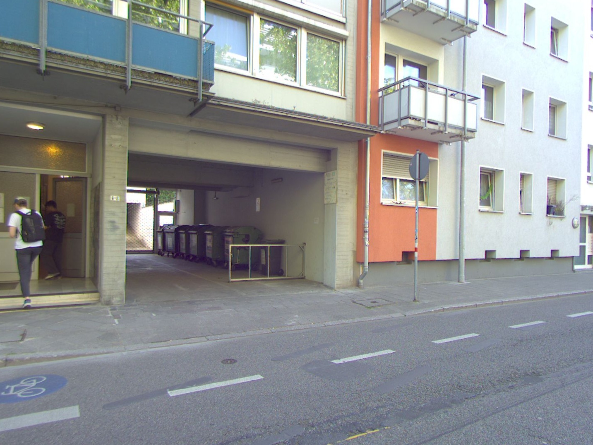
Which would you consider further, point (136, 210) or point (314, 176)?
point (136, 210)

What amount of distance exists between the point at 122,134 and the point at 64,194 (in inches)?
123

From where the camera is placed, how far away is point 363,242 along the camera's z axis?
10.2m

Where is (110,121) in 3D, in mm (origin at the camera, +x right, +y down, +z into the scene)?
(-3399, -1771, 7418)

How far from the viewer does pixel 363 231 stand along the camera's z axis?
10.2 m

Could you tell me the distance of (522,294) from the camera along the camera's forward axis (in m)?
9.95

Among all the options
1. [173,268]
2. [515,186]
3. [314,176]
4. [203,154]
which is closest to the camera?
[203,154]

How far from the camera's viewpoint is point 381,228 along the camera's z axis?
34.9ft

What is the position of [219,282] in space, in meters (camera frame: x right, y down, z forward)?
(-1.87, 1.40, 9.85)

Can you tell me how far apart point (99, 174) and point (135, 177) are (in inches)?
240

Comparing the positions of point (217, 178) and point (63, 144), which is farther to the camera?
point (217, 178)

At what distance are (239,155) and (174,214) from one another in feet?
43.4

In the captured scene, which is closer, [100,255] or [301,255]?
[100,255]

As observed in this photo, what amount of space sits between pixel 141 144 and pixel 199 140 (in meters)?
1.22

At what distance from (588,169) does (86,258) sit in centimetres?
1859

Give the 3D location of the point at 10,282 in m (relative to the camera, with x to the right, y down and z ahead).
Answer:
(-5.67, 1.14, 7.99)

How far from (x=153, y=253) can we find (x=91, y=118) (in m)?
11.9

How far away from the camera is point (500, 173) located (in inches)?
526

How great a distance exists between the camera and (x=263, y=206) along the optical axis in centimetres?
1388

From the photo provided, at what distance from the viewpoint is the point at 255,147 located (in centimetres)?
956

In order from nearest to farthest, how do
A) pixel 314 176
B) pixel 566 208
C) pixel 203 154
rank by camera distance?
1. pixel 203 154
2. pixel 314 176
3. pixel 566 208

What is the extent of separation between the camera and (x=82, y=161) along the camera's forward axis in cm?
937

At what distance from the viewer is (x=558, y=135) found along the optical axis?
15.1 metres
